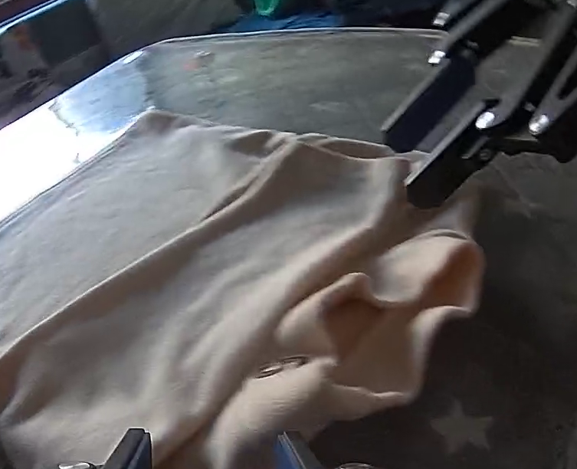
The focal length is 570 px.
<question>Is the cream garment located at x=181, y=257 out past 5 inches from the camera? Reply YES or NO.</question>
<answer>YES</answer>
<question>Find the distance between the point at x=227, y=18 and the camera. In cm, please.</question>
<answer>230.8 centimetres</answer>
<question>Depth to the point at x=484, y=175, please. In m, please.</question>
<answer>0.311 metres</answer>
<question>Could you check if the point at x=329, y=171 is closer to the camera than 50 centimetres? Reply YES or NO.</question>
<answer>YES</answer>
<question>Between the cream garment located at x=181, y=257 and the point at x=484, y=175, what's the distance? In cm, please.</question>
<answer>17.5 centimetres</answer>
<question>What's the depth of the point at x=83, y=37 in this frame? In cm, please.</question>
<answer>211.7 centimetres</answer>
